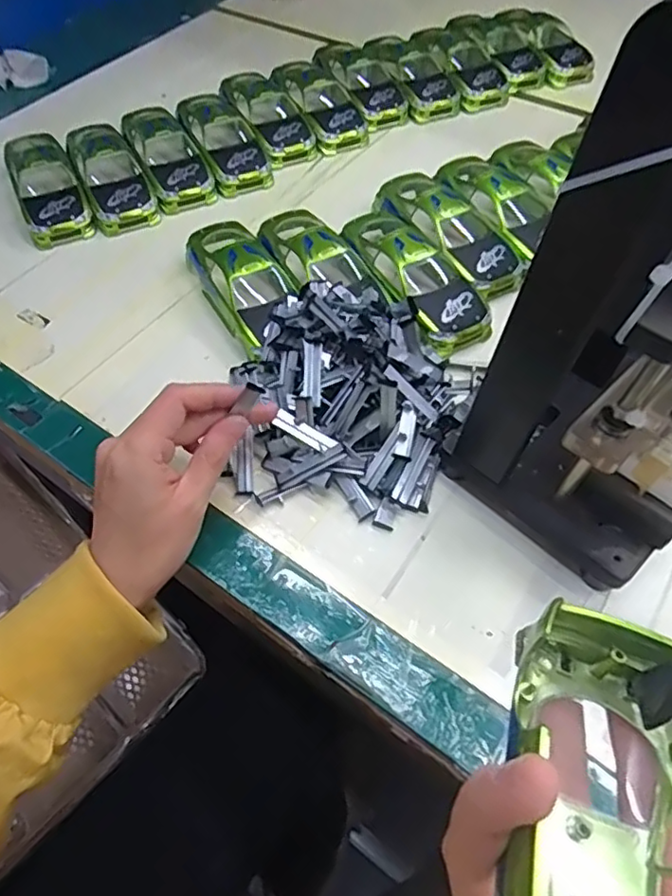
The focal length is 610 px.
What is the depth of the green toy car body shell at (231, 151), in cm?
53.1
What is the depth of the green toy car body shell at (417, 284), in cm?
41.6
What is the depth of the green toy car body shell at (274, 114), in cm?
55.1
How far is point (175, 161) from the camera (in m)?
0.500
